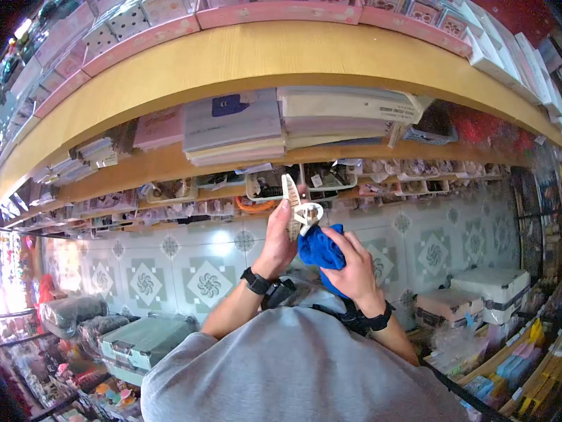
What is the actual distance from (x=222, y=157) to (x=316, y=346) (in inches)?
15.92

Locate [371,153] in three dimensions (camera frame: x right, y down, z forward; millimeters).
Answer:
(218, -142, 481)

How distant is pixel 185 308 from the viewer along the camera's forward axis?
133.8cm

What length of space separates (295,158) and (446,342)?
1.24m

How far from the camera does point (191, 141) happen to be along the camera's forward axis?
411mm

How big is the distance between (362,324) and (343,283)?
0.351 ft

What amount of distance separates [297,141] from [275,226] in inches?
7.55

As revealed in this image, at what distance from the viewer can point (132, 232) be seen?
1.34m

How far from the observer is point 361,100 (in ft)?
0.94

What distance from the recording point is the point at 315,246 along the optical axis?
362mm

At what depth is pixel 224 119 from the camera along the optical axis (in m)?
0.40

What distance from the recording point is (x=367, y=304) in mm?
343

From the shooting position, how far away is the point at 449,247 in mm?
1303

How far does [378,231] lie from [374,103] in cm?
133.1

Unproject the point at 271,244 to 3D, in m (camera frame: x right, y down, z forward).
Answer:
(-0.017, 0.059, 0.376)

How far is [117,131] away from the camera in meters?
0.39

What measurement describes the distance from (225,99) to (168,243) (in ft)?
4.28

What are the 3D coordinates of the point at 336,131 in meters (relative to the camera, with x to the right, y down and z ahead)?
(0.115, -0.169, 0.427)
